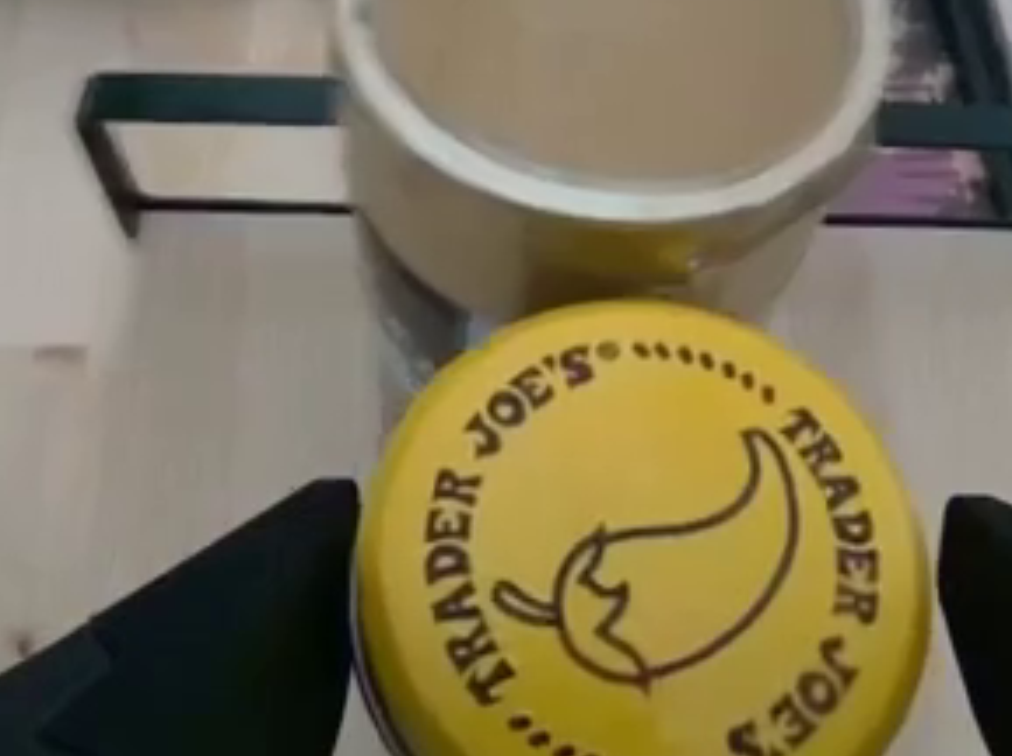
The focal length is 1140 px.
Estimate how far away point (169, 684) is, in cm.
6.7
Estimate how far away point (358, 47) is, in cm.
11.0
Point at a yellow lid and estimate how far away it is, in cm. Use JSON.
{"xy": [642, 558], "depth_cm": 8.9}
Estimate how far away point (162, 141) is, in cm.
41.3
